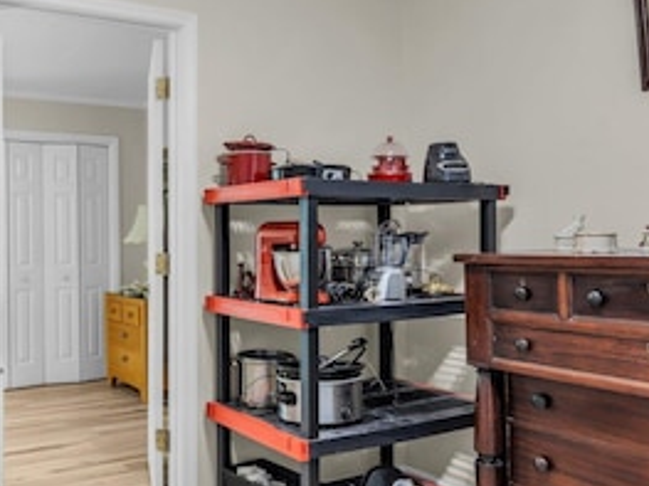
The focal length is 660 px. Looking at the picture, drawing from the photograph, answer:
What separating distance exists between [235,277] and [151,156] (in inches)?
25.6

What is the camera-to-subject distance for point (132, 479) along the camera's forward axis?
322 centimetres

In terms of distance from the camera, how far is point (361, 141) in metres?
3.31

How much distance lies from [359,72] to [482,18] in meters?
0.56

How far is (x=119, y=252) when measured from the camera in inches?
219

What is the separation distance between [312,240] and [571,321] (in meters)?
0.78

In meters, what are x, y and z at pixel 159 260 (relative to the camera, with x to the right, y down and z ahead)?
(-0.72, 0.07, 2.73)

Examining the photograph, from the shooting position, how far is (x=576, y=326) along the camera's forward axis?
2.09 metres

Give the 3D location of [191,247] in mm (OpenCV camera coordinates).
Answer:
(-567, 21, 2689)

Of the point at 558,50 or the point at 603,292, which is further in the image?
the point at 558,50

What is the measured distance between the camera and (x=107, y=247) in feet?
18.1

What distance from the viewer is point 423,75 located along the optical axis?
11.2ft

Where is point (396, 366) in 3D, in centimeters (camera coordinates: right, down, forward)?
(30, 60, 340)

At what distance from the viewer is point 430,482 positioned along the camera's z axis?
3.21 meters

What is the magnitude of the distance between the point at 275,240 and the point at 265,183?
0.84 feet

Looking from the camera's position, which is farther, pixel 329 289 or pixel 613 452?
pixel 329 289

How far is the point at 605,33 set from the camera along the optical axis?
2.81 metres

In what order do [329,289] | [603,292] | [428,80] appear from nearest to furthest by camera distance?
[603,292] < [329,289] < [428,80]

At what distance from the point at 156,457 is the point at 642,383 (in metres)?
1.83

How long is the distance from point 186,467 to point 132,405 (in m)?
2.14

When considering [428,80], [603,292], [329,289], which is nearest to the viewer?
[603,292]

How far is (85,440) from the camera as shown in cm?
378
